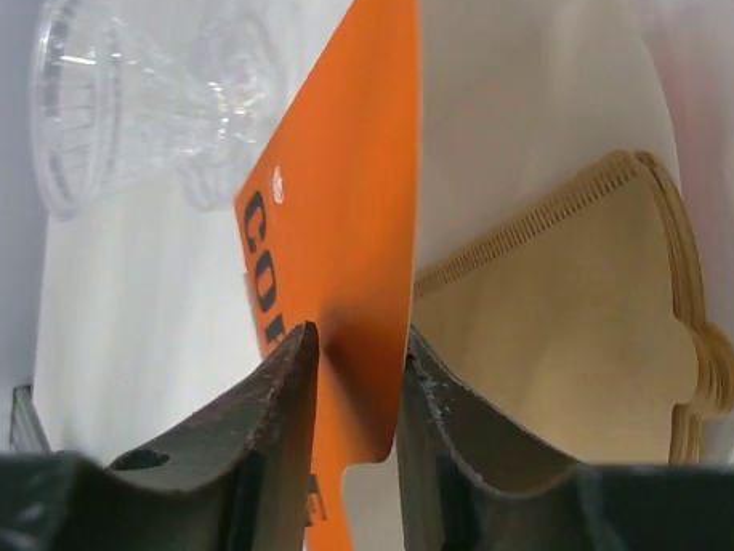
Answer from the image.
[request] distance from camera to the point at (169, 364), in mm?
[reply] It's roughly 398 millimeters from the lens.
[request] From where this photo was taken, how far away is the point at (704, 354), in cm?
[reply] Roughly 14.5 centimeters.
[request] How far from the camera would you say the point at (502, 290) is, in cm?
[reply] About 18.2 centimeters from the camera.
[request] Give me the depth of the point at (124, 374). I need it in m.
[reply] Depth: 0.463 meters.
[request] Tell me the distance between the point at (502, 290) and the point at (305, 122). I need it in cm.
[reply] Best guess: 7.7 centimeters.
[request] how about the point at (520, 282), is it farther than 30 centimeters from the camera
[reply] No.
